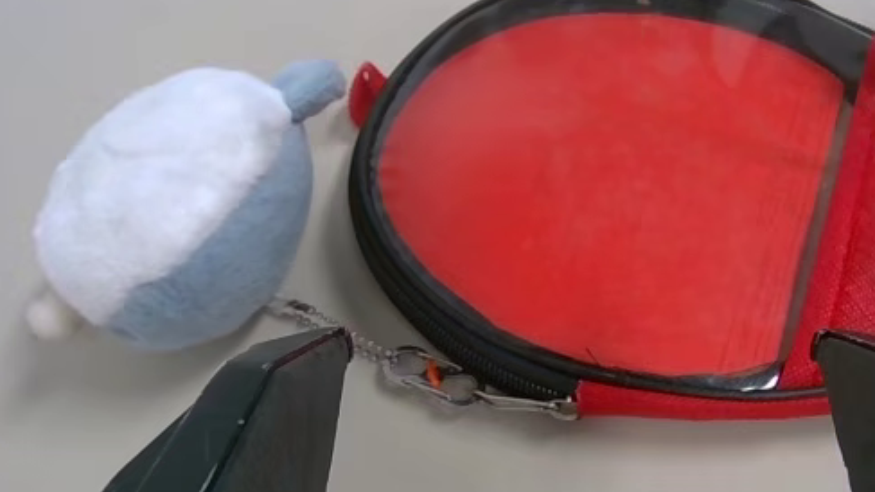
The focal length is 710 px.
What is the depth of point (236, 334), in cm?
22.2
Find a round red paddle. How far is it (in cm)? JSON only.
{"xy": [617, 182], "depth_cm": 23.1}
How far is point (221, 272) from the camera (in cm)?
19.0
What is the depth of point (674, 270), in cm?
21.4
